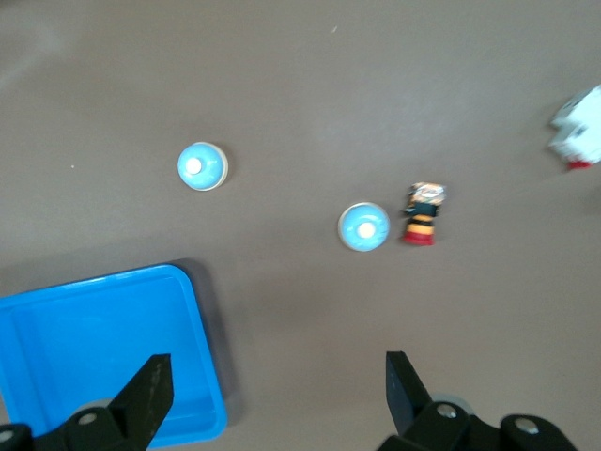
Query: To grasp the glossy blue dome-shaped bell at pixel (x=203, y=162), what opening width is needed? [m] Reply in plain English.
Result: Looks like 0.062m.
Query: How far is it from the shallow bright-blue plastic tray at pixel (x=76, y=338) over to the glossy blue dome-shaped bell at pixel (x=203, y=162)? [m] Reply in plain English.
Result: About 0.345m, straight-line.
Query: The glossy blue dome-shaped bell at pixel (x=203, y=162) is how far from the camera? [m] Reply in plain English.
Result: Looks like 0.452m.
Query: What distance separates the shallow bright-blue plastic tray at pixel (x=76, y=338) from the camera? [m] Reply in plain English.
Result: Looks like 0.546m.
